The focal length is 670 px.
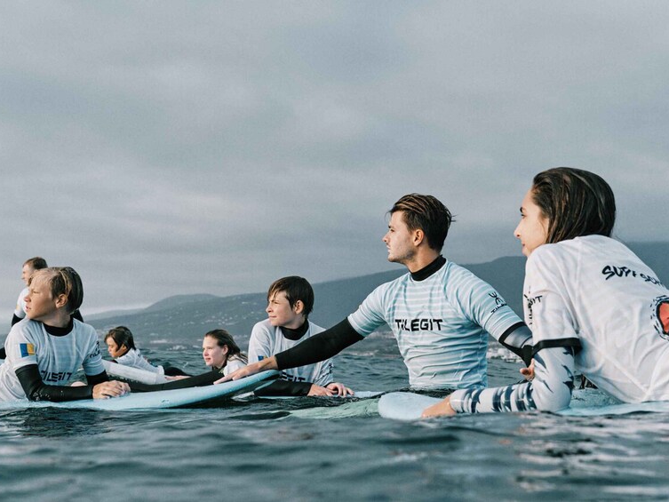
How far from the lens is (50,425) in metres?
5.62

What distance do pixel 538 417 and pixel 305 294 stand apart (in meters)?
4.80

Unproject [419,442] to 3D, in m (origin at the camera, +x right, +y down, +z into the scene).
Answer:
(0.39, 0.87, 3.05)

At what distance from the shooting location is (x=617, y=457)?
2606 millimetres

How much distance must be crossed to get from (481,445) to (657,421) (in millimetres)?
819

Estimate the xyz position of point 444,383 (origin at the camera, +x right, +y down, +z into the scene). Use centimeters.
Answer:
(90, 108, 544)

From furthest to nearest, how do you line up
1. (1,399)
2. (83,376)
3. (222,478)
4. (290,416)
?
(83,376) → (1,399) → (290,416) → (222,478)

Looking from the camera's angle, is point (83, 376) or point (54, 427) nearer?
point (54, 427)

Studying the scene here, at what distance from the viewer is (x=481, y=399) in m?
3.30

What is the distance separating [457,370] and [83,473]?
3161mm

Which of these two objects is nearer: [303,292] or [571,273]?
[571,273]

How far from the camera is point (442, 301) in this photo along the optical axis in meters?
5.33

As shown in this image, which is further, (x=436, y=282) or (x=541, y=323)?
(x=436, y=282)

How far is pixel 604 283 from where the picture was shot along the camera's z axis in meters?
3.08

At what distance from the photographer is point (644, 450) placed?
8.84ft

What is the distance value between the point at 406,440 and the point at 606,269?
123 centimetres

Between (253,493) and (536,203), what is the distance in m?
2.01

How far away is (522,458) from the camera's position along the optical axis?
265 cm

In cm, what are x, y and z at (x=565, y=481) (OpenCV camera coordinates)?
(80, 80, 231)

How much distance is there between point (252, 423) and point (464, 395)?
189cm

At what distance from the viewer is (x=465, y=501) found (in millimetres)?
2178

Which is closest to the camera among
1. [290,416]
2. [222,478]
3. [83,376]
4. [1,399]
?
[222,478]

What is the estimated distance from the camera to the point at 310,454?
310 centimetres
